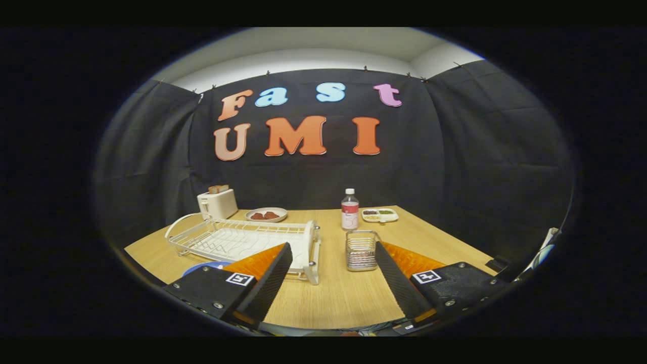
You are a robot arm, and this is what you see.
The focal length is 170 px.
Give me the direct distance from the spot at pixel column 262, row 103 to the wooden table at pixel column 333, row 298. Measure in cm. 106.9 cm
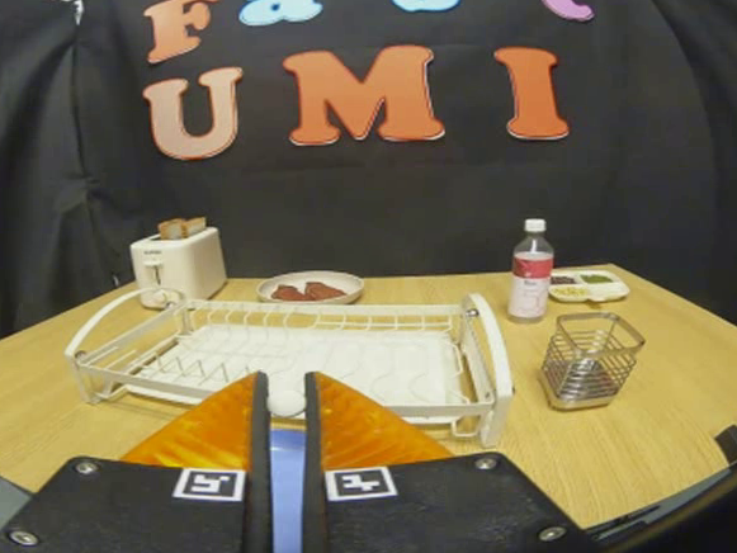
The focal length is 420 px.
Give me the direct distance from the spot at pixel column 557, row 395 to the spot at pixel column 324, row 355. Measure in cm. 30.2 cm
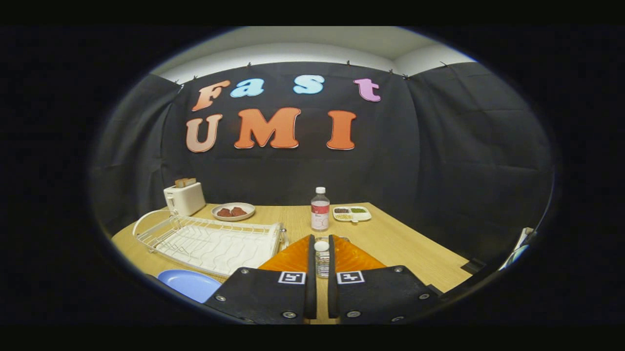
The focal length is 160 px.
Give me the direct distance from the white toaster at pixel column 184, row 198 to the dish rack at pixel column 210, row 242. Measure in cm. 29.0 cm
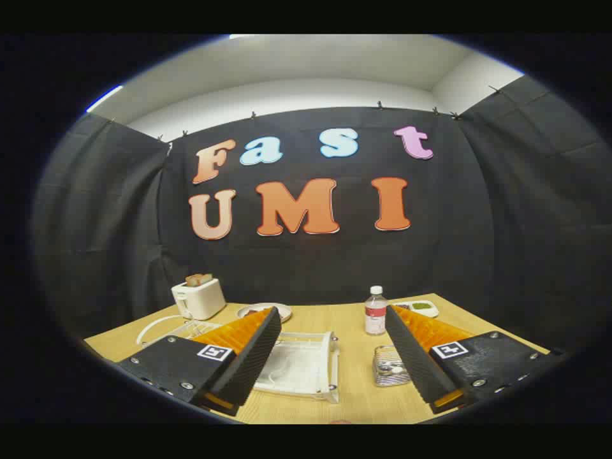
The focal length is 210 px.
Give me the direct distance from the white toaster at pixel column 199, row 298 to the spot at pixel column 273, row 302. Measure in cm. 32.6 cm
